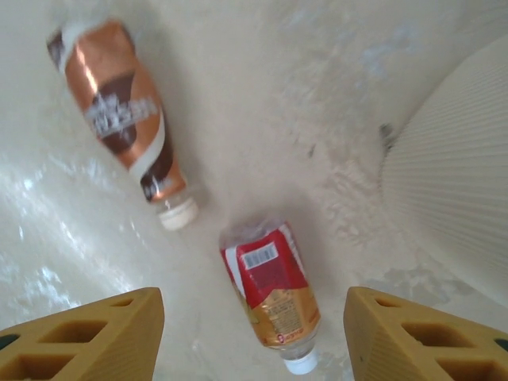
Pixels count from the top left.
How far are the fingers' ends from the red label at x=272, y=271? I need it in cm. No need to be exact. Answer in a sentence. The distance from the fingertips to the red label at x=272, y=271 is 14 centimeters.
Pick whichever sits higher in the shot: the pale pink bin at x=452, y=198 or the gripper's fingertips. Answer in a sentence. The pale pink bin at x=452, y=198 is higher in the shot.
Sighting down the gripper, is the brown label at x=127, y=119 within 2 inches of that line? Nope
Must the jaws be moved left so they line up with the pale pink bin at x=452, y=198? Nope
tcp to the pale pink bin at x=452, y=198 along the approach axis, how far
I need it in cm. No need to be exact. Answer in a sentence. The forward distance from the fingertips along the gripper's pointing direction to the pale pink bin at x=452, y=198 is 10 centimeters.
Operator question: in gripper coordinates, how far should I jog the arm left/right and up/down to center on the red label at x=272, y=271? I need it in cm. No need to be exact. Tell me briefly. Go 1 centimeter right and 8 centimeters down.
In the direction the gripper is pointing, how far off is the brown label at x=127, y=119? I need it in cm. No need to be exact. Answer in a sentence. The brown label at x=127, y=119 lies ahead of the gripper tips, along the gripper axis, by 15 centimeters.
